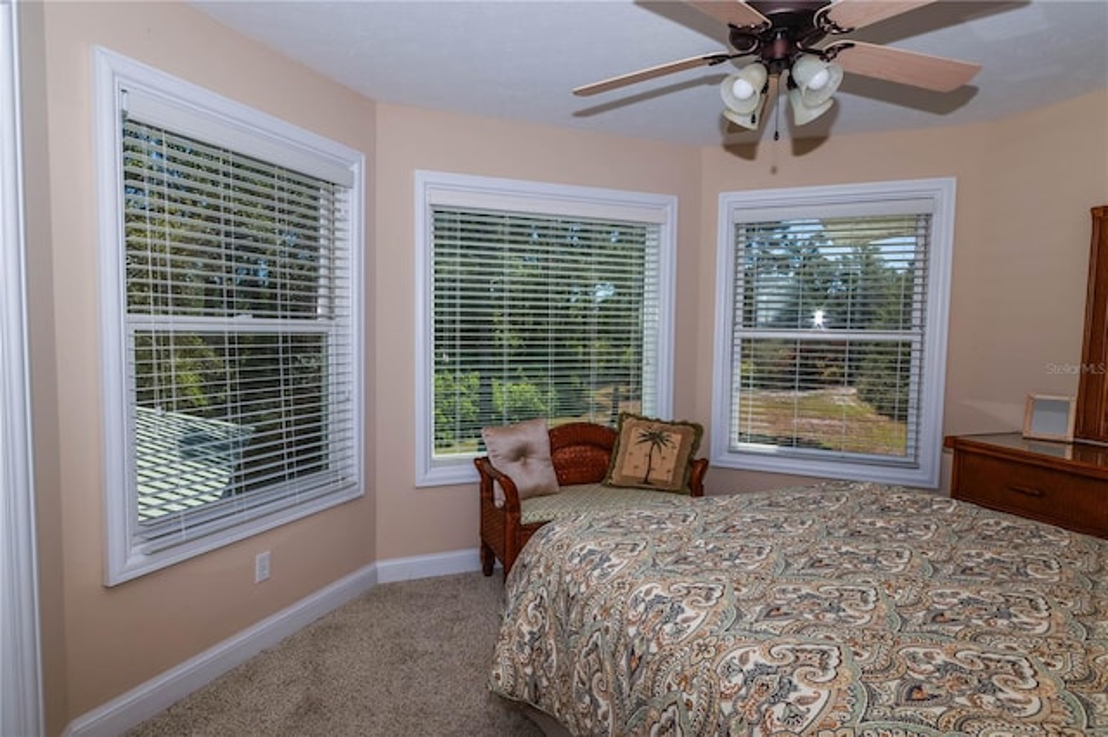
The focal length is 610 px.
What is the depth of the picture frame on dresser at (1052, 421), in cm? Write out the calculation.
Opposite edges: (1024, 418), (1075, 418)
True size: about 25.0 cm
Size in pixels = 1075 - 1024 = 51 px
Distance = focal length * true size / size in pixels = 610 * 25.0 / 51 = 299.0 cm
